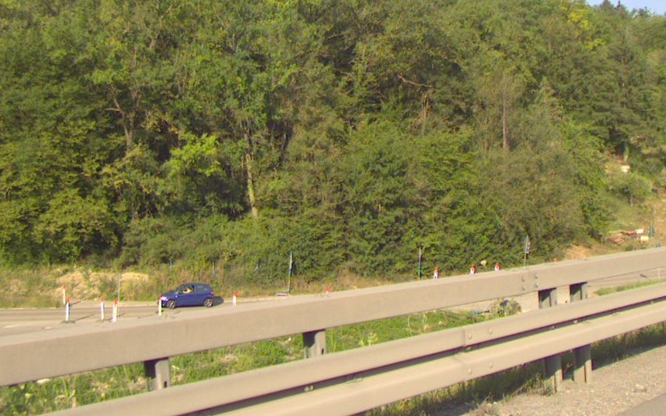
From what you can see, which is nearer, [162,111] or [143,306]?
[143,306]

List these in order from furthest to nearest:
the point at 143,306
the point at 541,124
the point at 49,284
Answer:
the point at 541,124 > the point at 49,284 > the point at 143,306

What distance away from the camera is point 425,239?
60503mm

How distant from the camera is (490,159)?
62889mm

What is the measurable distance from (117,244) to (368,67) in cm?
3140

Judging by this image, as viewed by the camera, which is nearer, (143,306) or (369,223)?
(143,306)

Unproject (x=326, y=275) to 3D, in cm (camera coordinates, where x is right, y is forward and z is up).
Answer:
(-55, 5755, -485)

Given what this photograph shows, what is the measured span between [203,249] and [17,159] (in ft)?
47.7

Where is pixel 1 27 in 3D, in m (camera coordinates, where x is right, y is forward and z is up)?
(-25.94, 56.59, 13.64)

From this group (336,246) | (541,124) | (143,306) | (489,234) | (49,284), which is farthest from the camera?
(541,124)

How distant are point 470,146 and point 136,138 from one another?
2907 cm

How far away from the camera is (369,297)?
53.1 meters

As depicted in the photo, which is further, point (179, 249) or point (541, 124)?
point (541, 124)

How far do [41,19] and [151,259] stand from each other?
21103mm

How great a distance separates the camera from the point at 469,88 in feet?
244

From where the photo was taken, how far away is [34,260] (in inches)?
2242

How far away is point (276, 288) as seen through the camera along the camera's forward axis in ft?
180

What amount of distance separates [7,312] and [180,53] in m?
24.9

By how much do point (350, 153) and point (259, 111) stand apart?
815cm

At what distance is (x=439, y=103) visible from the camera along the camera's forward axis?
73996 mm

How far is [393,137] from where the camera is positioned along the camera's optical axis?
5990cm

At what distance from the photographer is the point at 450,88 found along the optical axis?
7395 centimetres

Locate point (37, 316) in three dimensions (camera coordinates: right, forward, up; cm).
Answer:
(-1791, 4470, -636)
